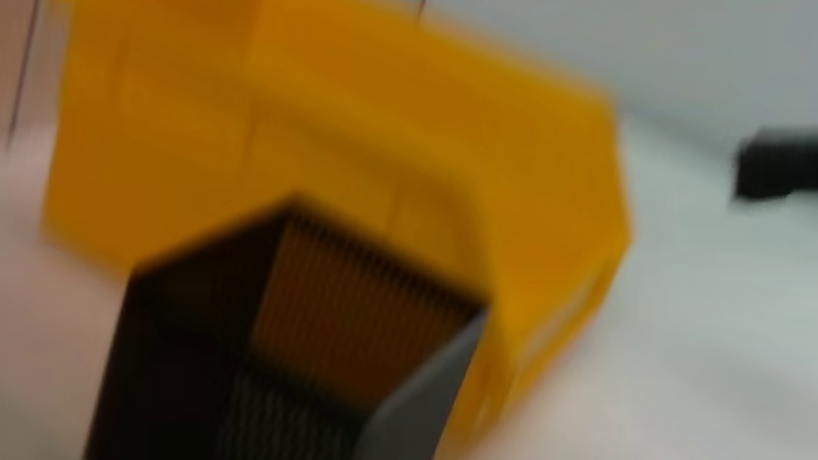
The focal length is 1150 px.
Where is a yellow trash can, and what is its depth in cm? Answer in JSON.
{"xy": [232, 83], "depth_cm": 42.2}
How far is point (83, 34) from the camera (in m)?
0.45
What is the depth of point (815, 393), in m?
0.61
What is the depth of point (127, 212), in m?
0.46
